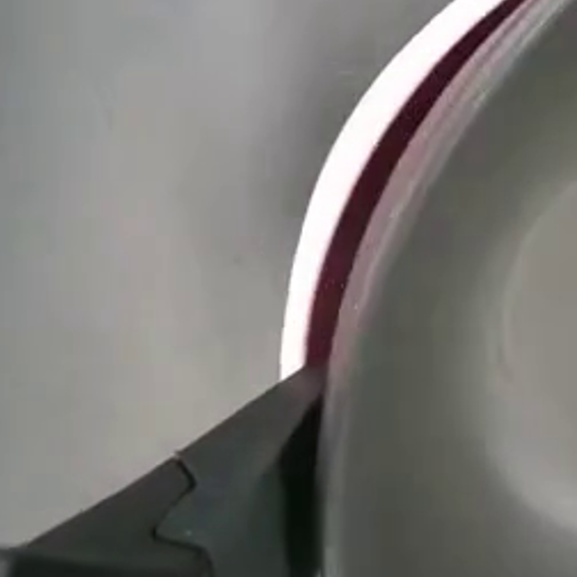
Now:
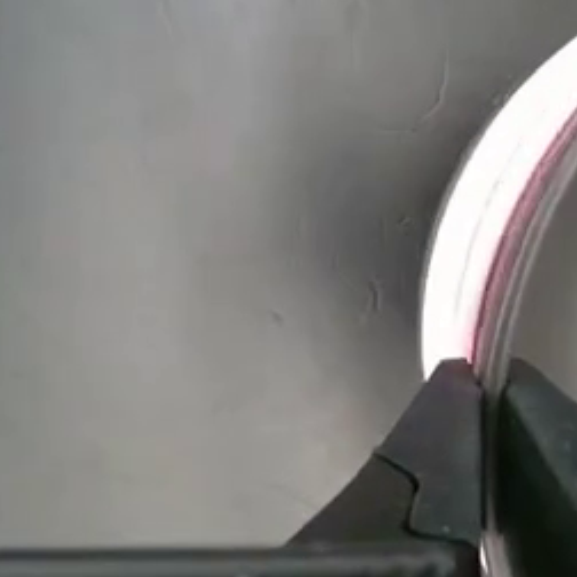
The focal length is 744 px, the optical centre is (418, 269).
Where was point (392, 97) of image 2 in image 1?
[362, 30]
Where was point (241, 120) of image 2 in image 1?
[204, 52]
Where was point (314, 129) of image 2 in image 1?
[281, 63]
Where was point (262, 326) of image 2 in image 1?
[228, 267]
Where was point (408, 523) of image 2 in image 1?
on the gripper
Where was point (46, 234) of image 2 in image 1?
[7, 170]
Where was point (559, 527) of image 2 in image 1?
on the gripper
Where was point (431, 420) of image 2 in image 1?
on the gripper
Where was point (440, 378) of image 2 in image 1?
on the gripper
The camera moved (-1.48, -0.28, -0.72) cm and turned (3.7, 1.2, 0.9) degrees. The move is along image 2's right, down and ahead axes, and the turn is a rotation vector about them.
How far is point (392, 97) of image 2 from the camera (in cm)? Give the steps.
Same point in image 1: (362, 30)
Lens distortion: small
Corrected for the turn = (362, 30) rotated by (-3.7, -1.2, -0.9) degrees = (344, 83)
Disparity in x = 344 - 392 = -48 px
Pixels from centre = 344 - 418 = -74 px
Depth = (focal length × move right - pixels from centre × move ahead) / disparity = (744 × (-1.48) - (-74) × (-0.72)) / (-48) = (-1101.12 - 53.28) / (-48) = -1154.4 / (-48) = 24.1 cm
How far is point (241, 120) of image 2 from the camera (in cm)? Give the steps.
Same point in image 1: (204, 52)
Lens distortion: small
Corrected for the turn = (204, 52) rotated by (-3.7, -1.2, -0.9) degrees = (188, 106)
Disparity in x = 188 - 241 = -53 px
Pixels from centre = 188 - 418 = -230 px
Depth = (focal length × move right - pixels from centre × move ahead) / disparity = (744 × (-1.48) - (-230) × (-0.72)) / (-53) = (-1101.12 - 165.6) / (-53) = -1266.72 / (-53) = 23.9 cm
